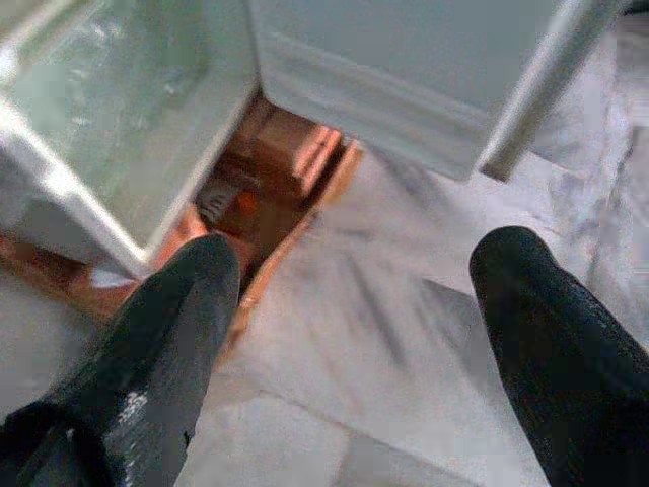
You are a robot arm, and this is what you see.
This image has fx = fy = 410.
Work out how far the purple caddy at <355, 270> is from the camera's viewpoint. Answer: This image doesn't seem to have a purple caddy in it.
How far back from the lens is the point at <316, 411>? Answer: about 70.8 cm
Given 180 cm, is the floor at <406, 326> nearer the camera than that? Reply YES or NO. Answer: YES
